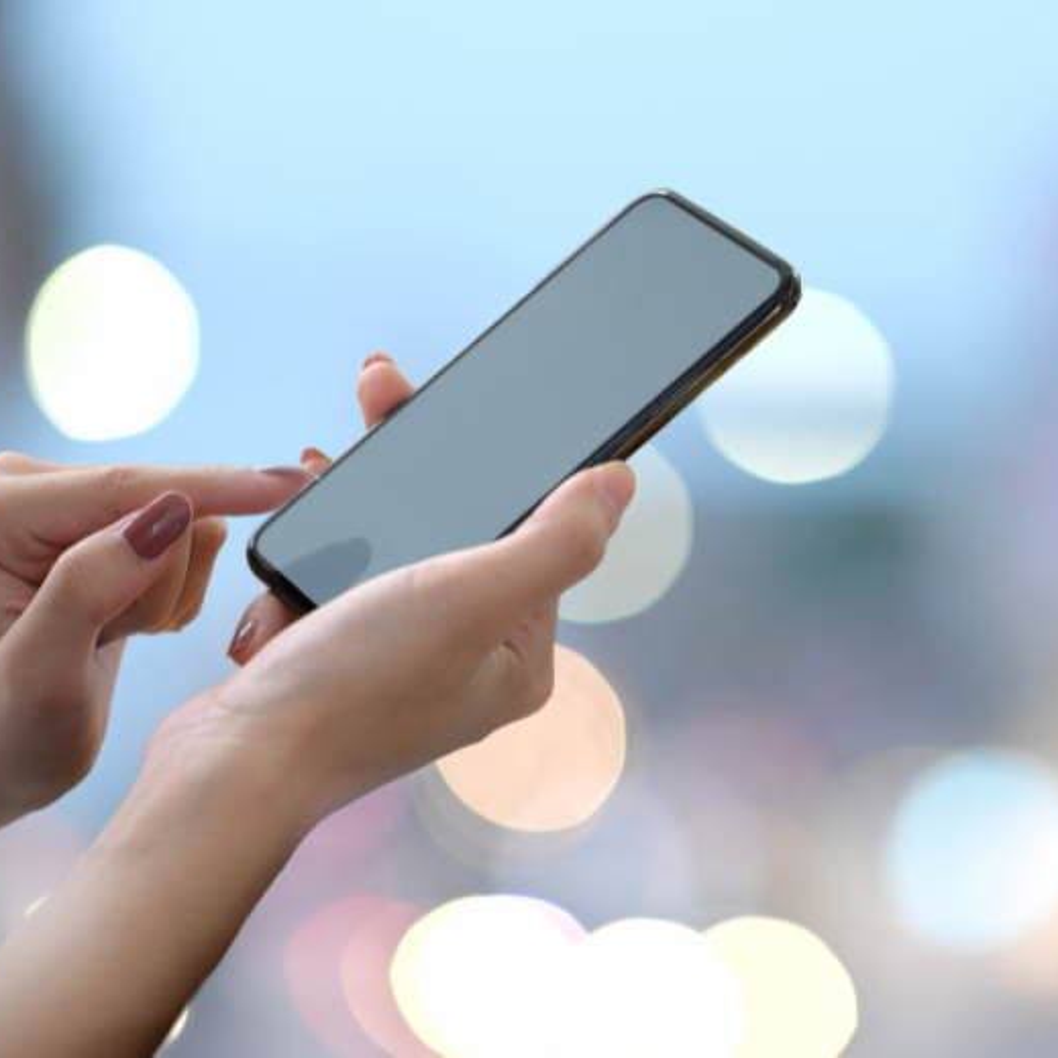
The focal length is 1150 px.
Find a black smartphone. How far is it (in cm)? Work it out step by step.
Pixel: (537, 398)
Opposite edges: (272, 586), (757, 243)
Size in pixels = √((757 − 272)² + (586 − 243)²) = 594 px
Real size ≈ 14.0 cm
Depth = focal length × real size / size in pixels = 1150 × 14.0 / 594 = 27.1 cm
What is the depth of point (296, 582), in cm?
26.1
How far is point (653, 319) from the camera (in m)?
0.275
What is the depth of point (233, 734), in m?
0.210
